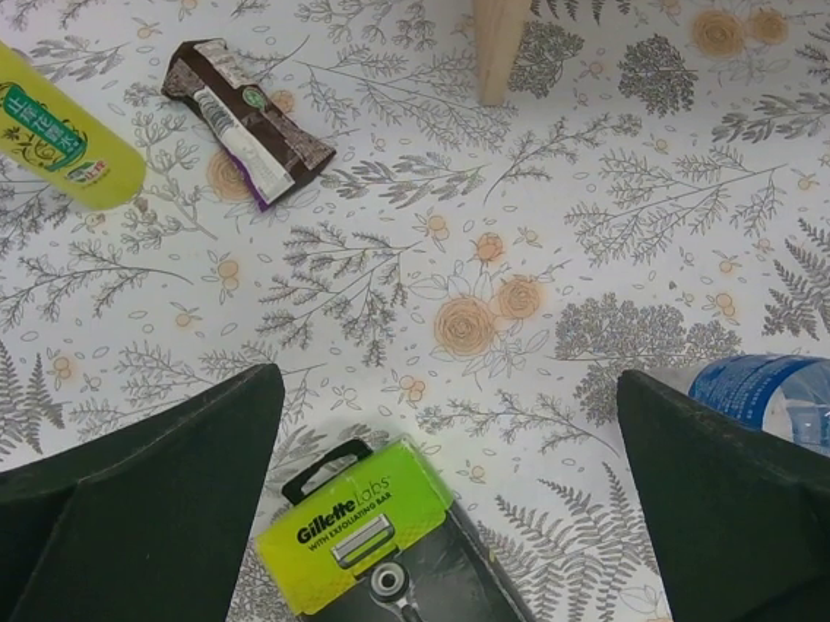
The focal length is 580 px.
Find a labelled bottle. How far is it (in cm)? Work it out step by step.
Location: (47, 132)
Endpoints: (26, 166), (77, 104)
Apparent size = sqrt((77 - 26)^2 + (166 - 104)^2) = 80 px
True size ≈ 4.2 cm
Depth = focal length * true size / apparent size = 580 * 4.2 / 80 = 30.4 cm
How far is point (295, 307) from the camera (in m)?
0.370
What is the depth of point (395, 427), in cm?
36.3
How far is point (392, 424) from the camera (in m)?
0.363
